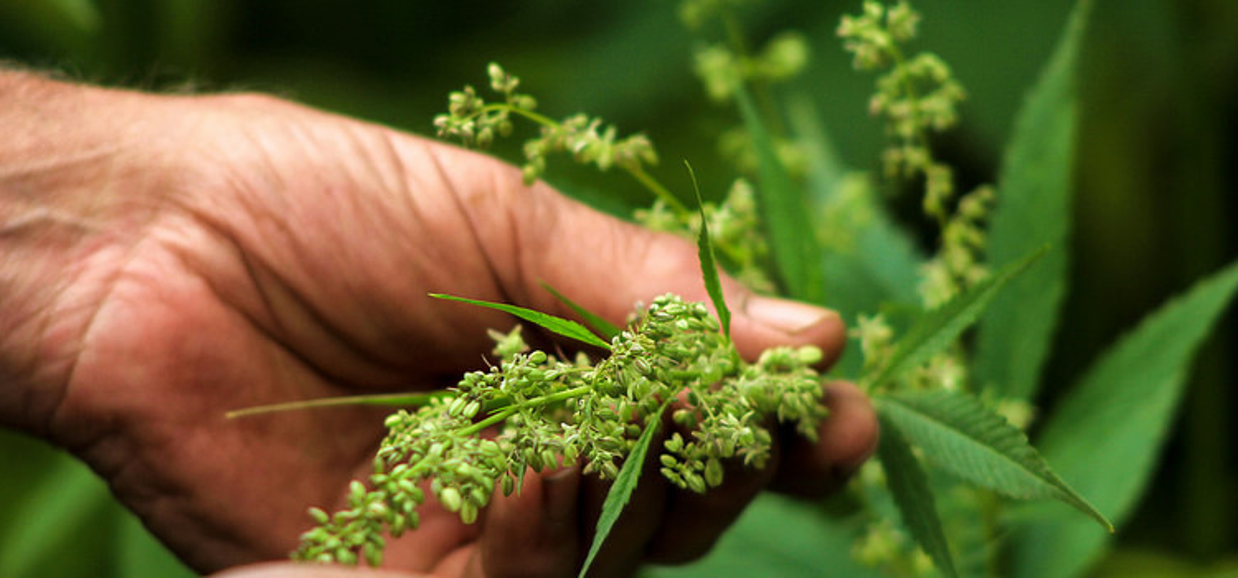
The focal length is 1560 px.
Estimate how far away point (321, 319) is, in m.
0.397
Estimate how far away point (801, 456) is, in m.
0.359
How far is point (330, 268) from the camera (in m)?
0.389
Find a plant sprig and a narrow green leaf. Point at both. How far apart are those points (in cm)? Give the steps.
Plant sprig: at (576, 425), depth ≈ 29.5 cm
Narrow green leaf: at (979, 446), depth ≈ 30.5 cm
Offset across the image ≈ 7.9 cm
Depth offset = 30.5 - 29.5 = 1.0 cm
Distance = √(offset across the image² + depth offset²) = √(7.9² + 1.0²) = 8.0 cm
